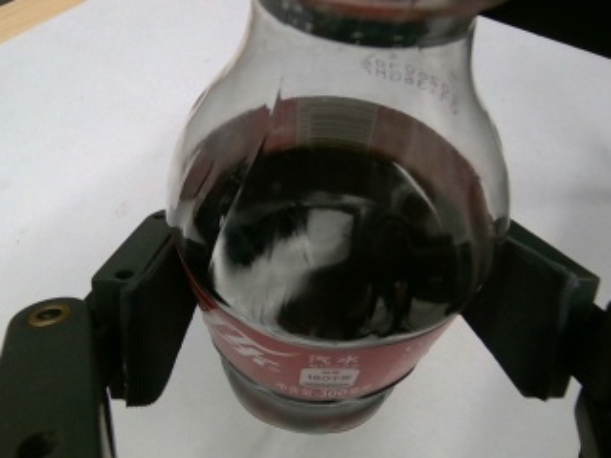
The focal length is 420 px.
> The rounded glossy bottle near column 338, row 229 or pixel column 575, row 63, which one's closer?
the rounded glossy bottle near column 338, row 229
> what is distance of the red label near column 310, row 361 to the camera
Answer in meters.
about 0.077 m
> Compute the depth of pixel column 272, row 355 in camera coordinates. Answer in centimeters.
about 7.9 cm
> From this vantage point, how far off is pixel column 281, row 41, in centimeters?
about 6.0 cm
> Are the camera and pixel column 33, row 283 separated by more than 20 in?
no
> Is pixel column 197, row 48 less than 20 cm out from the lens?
no
